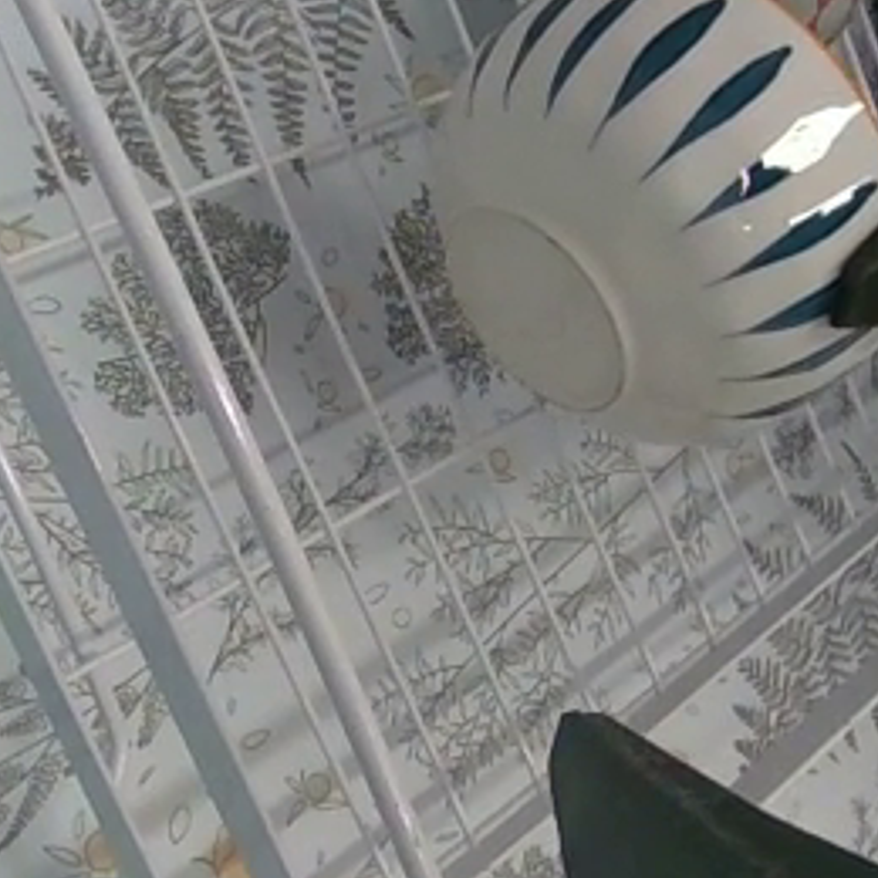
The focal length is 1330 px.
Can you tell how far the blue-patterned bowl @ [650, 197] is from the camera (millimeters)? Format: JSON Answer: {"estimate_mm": 251}
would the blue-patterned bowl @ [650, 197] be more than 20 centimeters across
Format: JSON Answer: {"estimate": false}
